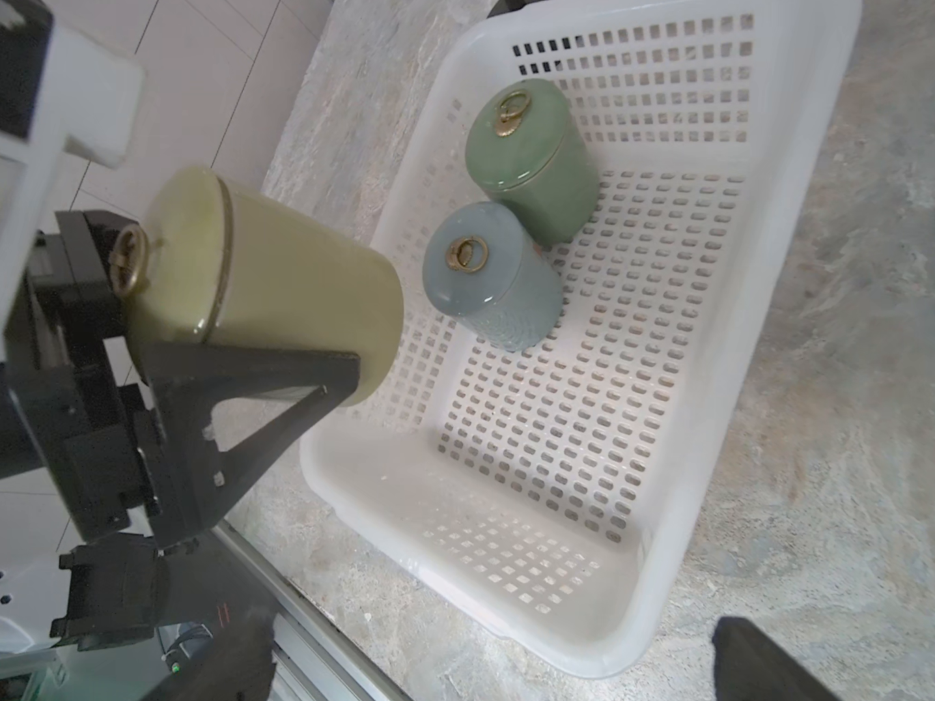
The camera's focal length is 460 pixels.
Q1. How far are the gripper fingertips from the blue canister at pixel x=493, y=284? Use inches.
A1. 9.2 inches

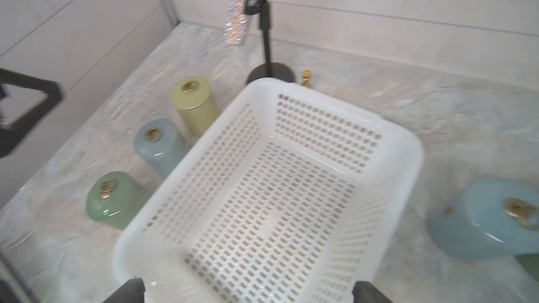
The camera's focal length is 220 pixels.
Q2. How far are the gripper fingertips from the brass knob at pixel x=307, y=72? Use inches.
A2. 16.9 inches

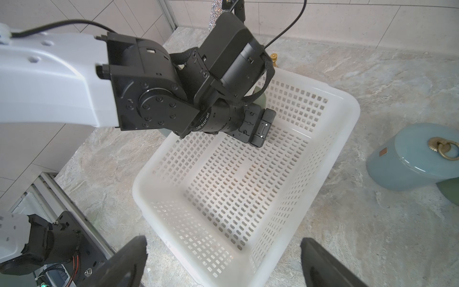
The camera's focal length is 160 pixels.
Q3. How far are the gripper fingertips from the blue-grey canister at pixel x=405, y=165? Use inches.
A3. 11.7 inches

